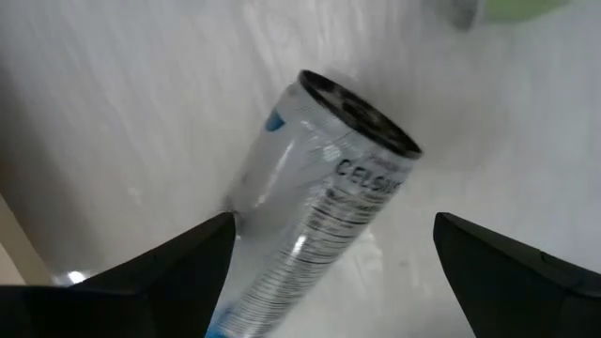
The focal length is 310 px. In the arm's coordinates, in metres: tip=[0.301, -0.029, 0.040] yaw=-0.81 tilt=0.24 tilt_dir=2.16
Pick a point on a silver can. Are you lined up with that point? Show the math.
Silver can: pixel (319, 189)
Going straight down, the gripper lands at: (331, 225)
Offset right in the image ≈ -0.002 m
Offset up in the image ≈ 0.017 m
Image right, in the arm's axes = (cos(yaw), sin(yaw)) = (cos(-0.81), sin(-0.81)) = (0.689, -0.724)
Image up, in the arm's axes = (-sin(yaw), cos(yaw)) = (0.724, 0.689)
Move = offset right × image right + offset up × image up = -0.002 × (0.689, -0.724) + 0.017 × (0.724, 0.689) = (0.011, 0.013) m
New position = tip + move = (0.301, -0.029) + (0.011, 0.013) = (0.312, -0.016) m
Distance to move = √(0.011² + 0.013²) = 0.017 m
Lined up (within 0.02 m)? 0.017 < 0.02, so yes
